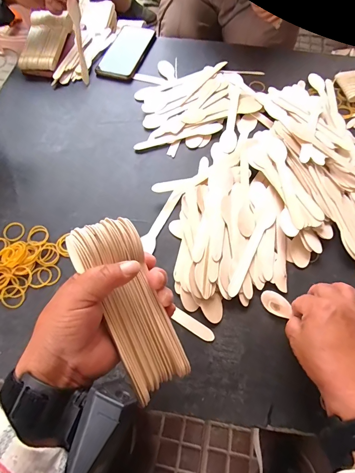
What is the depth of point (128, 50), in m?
0.594
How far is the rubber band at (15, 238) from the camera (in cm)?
42.2
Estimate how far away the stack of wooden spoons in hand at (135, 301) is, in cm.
26.3
